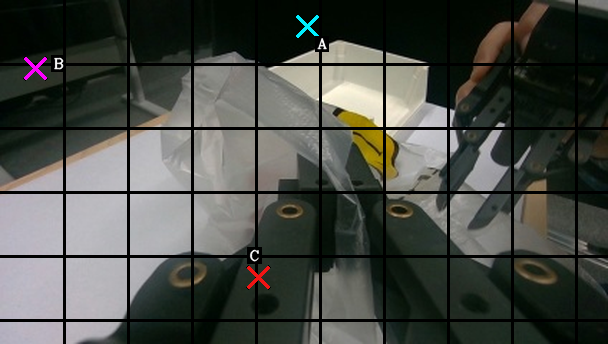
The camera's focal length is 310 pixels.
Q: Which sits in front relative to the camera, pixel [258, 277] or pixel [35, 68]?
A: pixel [258, 277]
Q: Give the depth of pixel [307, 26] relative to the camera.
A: 1191 mm
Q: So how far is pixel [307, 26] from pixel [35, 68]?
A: 1209 mm
